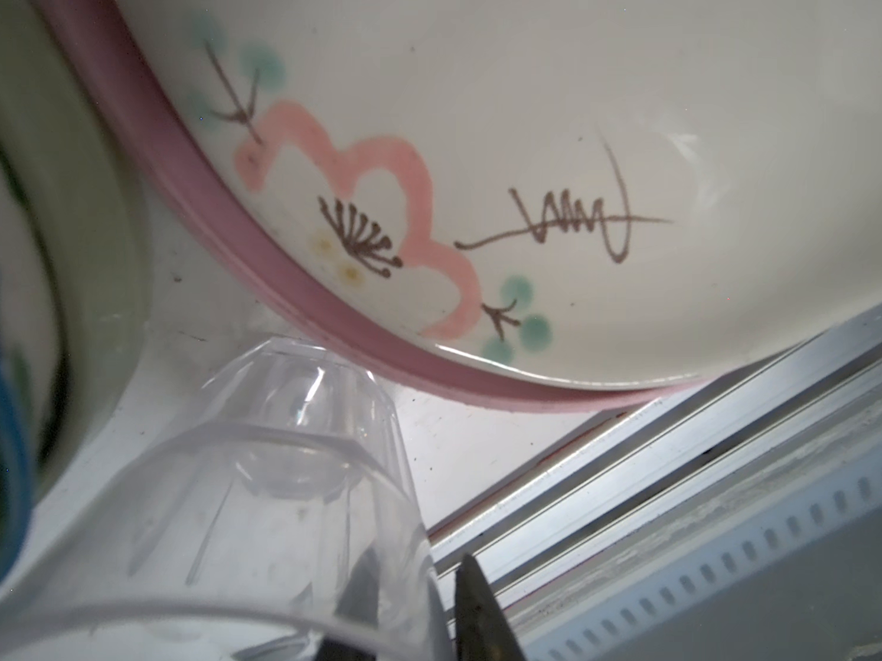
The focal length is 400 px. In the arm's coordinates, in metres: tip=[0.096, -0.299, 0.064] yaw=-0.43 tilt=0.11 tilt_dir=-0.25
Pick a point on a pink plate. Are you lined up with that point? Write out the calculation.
Pink plate: pixel (244, 220)
Spot straight below the gripper: (395, 420)
Error right in the image: about -0.030 m
Error up in the image: about 0.074 m
Image right, in the arm's axes = (cos(yaw), sin(yaw)) = (cos(-0.43), sin(-0.43)) = (0.909, -0.417)
Image up, in the arm's axes = (-sin(yaw), cos(yaw)) = (0.417, 0.909)
Move = error right * image right + error up * image up = -0.030 * (0.909, -0.417) + 0.074 * (0.417, 0.909) = (0.004, 0.080) m
New position = tip + move = (0.096, -0.299) + (0.004, 0.080) = (0.100, -0.219) m
Length of the move = sqrt(0.004^2 + 0.080^2) = 0.080 m
Lined up (within 0.02 m)? 0.080 >= 0.02, so no
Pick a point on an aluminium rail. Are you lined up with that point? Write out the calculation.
Aluminium rail: pixel (711, 429)
Spot straight below the gripper: (395, 420)
Error right in the image: about 0.129 m
Error up in the image: about -0.013 m
Image right, in the arm's axes = (cos(yaw), sin(yaw)) = (cos(-0.43), sin(-0.43)) = (0.909, -0.417)
Image up, in the arm's axes = (-sin(yaw), cos(yaw)) = (0.417, 0.909)
Move = error right * image right + error up * image up = 0.129 * (0.909, -0.417) + (-0.013) * (0.417, 0.909) = (0.112, -0.066) m
New position = tip + move = (0.096, -0.299) + (0.112, -0.066) = (0.208, -0.365) m
Length of the move = sqrt(0.112^2 + (-0.066)^2) = 0.130 m
Lined up (within 0.02 m)? 0.130 >= 0.02, so no
